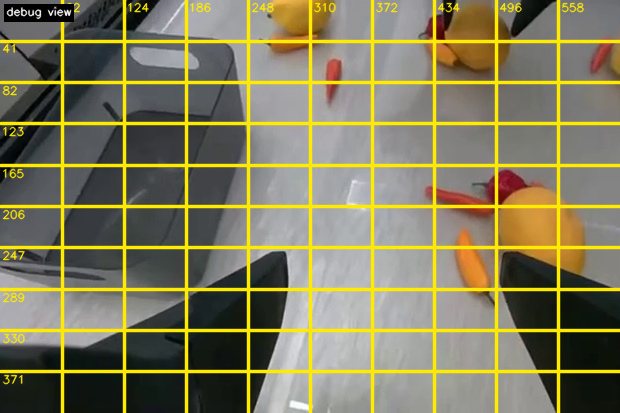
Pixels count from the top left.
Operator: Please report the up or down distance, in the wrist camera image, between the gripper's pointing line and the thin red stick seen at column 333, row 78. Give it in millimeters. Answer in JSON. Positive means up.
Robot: {"up_mm": 53}
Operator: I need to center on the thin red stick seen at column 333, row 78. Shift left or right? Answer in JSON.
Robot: {"answer": "left"}
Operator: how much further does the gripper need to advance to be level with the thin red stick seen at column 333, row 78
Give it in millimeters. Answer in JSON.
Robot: {"answer_mm": 305}
